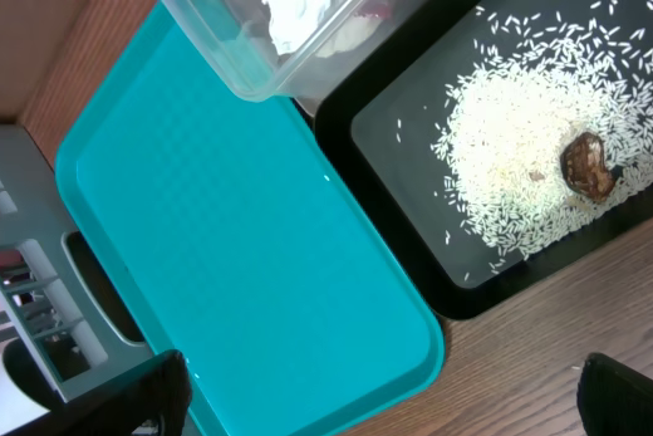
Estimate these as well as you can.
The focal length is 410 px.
Only counting the approach direction, the black tray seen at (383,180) is forward of the fingertip plane by 9.4 inches.
